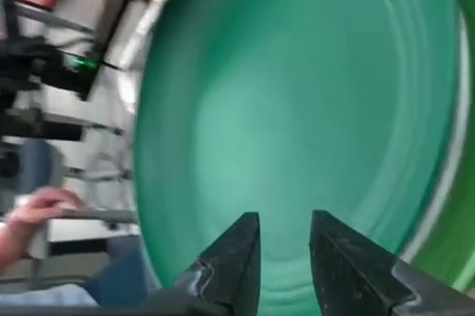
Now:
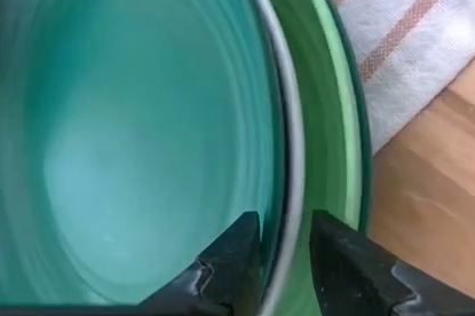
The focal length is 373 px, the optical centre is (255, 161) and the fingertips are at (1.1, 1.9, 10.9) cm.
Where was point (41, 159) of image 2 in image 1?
[199, 103]
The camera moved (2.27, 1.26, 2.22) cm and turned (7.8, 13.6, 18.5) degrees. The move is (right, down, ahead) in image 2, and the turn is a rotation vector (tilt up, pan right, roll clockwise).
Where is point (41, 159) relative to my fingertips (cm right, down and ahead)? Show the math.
Match in image 1: (199, 103)
Lens distortion: small
Without the rotation = (199, 103) rotated by (-7.8, -13.6, -18.5) degrees = (97, 188)
Disparity in x = 97 − 41 = 56 px
Pixels from centre = 97 − 255 = -158 px
Depth = (focal length × move right − pixels from centre × move ahead) ÷ disparity = (373 × 2.27 − (-158) × 2.22) ÷ 56 = (846.71 − (-350.76)) ÷ 56 = 1197.47 ÷ 56 = 21.4 cm
Right of the camera = (x − centre x) × depth ÷ focal length = (41 − 255) × 21.4 ÷ 373 = -12.3 cm
Down from the camera = (y − centre y) × depth ÷ focal length = (159 − 161) × 21.4 ÷ 373 = -0.1 cm
Offset = (right, down, depth) − fingertips = (-12.3, -0.1, 21.4) − (1.1, 1.9, 10.9) = (-13.4, -2.0, 10.5) cm
Would the fingertips close on that exact spot? no
